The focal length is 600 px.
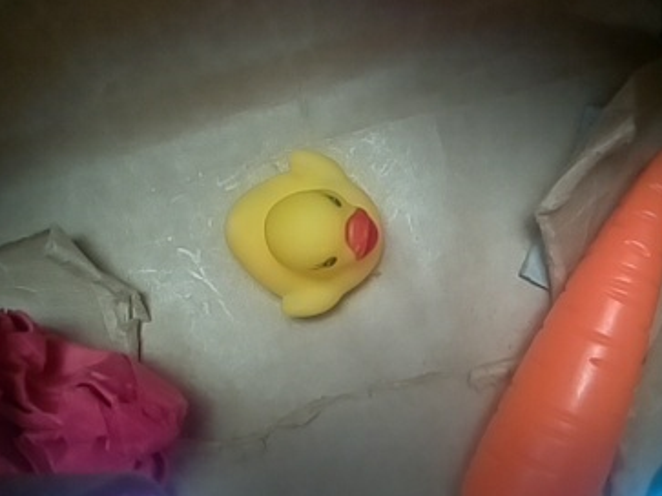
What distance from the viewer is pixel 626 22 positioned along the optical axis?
15.1 centimetres

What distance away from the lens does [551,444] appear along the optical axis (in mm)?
123

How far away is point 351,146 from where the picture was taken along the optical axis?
0.151m

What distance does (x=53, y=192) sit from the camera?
5.96 inches

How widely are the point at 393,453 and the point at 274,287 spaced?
50mm

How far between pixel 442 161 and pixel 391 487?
3.22 inches

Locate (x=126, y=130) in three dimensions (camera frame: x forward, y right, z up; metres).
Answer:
(0.150, -0.049, 0.028)

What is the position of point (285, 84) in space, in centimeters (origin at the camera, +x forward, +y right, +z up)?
(15.0, -1.1, 3.9)

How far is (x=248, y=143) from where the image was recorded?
151 millimetres

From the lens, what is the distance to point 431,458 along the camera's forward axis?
0.143 m

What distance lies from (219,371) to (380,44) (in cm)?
8.8

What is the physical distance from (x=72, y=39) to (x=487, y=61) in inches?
3.74

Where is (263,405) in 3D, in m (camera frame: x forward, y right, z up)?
(0.146, -0.017, -0.038)

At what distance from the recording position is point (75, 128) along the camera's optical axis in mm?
148

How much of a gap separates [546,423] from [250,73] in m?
0.106

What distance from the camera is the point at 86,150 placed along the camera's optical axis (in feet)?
0.494

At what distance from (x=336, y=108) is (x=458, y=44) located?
3.4cm

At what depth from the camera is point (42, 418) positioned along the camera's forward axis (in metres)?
0.109
